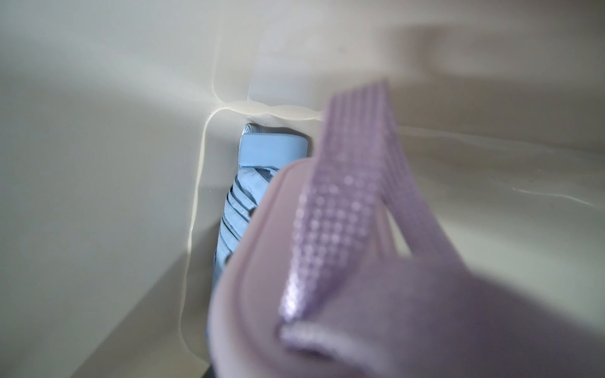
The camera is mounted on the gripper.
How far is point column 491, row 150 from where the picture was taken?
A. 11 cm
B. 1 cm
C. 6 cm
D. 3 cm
A. 11 cm
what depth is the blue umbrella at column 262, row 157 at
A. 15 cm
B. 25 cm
A. 15 cm
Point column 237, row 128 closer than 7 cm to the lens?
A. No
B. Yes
A. No
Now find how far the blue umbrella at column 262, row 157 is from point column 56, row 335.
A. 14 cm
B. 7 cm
A. 14 cm
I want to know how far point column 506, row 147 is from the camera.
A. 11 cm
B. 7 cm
A. 11 cm
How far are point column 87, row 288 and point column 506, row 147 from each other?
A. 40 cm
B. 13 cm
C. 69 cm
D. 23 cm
D. 23 cm
